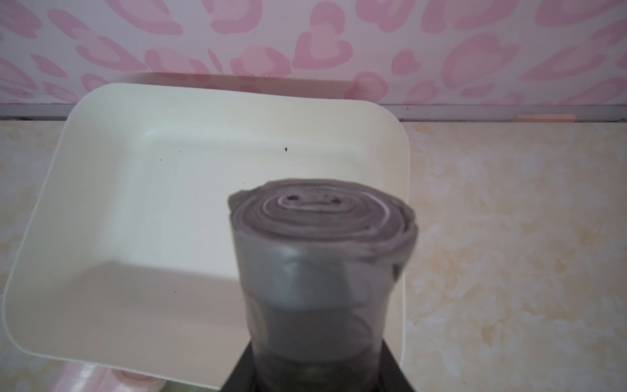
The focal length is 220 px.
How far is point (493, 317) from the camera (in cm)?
24.9
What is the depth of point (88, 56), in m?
0.263
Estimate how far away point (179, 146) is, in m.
0.301
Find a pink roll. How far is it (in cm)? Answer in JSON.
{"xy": [81, 377], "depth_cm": 21.6}
